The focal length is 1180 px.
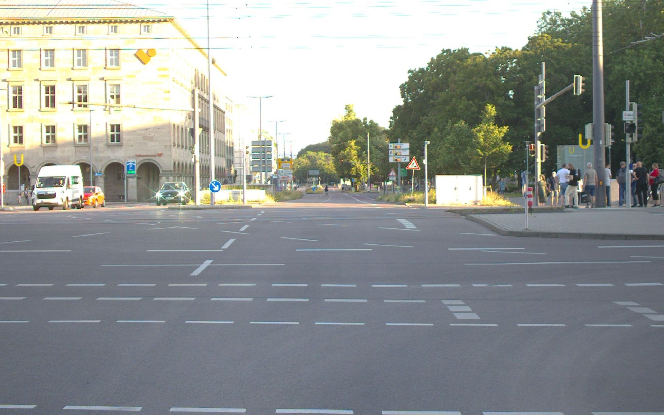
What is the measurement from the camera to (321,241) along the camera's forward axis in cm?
2541

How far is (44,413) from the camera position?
25.5 feet

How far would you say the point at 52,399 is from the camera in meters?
8.18

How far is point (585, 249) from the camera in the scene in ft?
73.2

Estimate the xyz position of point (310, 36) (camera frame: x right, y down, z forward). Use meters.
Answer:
(-0.58, -5.02, 35.96)

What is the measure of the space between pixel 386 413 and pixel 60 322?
542 cm

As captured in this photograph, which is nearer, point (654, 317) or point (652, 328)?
point (652, 328)

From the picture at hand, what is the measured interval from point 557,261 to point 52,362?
1201 centimetres

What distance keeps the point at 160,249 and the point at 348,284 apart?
295 inches

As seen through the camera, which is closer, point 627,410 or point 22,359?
point 627,410

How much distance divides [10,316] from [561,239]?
15.0 meters

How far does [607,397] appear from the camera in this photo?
864 cm

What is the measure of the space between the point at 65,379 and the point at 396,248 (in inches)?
580

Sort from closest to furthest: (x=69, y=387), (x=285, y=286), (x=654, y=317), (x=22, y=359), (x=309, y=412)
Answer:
(x=309, y=412)
(x=69, y=387)
(x=22, y=359)
(x=654, y=317)
(x=285, y=286)

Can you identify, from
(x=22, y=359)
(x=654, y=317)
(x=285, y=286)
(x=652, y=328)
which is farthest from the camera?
(x=285, y=286)

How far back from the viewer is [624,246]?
75.0 ft

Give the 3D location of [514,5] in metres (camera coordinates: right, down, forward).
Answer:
(5.64, -6.01, 36.27)

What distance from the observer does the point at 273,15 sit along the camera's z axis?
127 ft

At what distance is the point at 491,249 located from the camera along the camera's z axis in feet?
74.9

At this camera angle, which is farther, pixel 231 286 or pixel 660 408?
pixel 231 286

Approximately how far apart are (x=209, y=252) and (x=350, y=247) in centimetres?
299

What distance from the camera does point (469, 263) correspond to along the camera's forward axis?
19873 mm

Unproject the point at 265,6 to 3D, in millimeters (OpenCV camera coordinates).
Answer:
(-1948, -5897, 35641)
